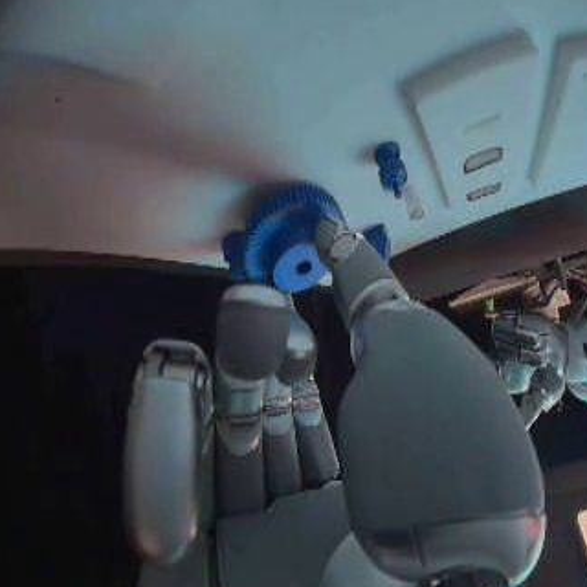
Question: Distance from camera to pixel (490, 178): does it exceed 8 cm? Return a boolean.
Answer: True

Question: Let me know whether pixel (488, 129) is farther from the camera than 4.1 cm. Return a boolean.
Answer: True

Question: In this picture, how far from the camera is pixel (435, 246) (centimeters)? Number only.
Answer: 24.2

